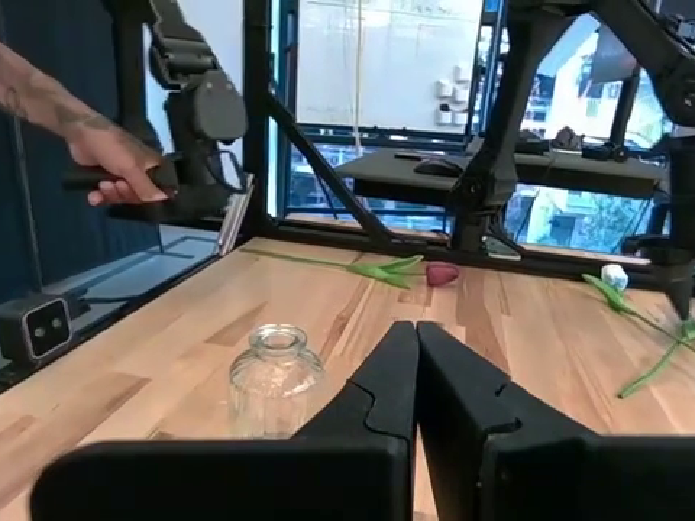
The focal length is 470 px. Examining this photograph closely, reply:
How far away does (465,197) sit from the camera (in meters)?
0.716

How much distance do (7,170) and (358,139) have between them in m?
1.966

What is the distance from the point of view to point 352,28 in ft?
9.925

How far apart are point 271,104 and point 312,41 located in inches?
102.48

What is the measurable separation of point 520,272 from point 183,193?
20.10 inches

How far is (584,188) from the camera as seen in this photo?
3.425ft

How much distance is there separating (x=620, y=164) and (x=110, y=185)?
3.597ft

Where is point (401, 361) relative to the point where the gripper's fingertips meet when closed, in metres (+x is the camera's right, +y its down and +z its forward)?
(-0.007, -0.001, -0.027)

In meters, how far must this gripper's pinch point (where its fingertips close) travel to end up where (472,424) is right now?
0.046

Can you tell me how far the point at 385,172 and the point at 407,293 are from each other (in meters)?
0.619

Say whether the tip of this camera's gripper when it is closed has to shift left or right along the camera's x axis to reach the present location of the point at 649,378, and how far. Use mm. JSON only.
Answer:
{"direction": "right", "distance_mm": 289}

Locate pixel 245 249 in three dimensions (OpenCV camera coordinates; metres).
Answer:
(-0.160, -0.017, 0.755)

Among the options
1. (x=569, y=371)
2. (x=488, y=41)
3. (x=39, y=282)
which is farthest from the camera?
(x=488, y=41)

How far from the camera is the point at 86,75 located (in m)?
2.395

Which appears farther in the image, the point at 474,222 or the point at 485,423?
the point at 474,222

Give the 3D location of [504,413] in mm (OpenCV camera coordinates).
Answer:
(22, 21, 63)

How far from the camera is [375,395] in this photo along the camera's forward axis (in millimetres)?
69

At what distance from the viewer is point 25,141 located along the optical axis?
234.3 cm

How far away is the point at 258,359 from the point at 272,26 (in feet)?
2.073

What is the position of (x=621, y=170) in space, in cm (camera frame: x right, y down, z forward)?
(63.7, -21.0, 105.1)

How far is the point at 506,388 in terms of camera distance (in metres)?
0.071

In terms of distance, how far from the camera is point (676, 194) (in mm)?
497

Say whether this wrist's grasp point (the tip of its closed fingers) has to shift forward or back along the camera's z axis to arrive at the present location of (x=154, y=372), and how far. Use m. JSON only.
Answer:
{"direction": "forward", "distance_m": 0.313}

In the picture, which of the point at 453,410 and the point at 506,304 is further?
the point at 506,304

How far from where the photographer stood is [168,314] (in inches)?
20.79

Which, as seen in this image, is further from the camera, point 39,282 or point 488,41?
point 488,41

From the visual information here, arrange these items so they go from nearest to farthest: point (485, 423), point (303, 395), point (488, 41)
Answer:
point (485, 423)
point (303, 395)
point (488, 41)
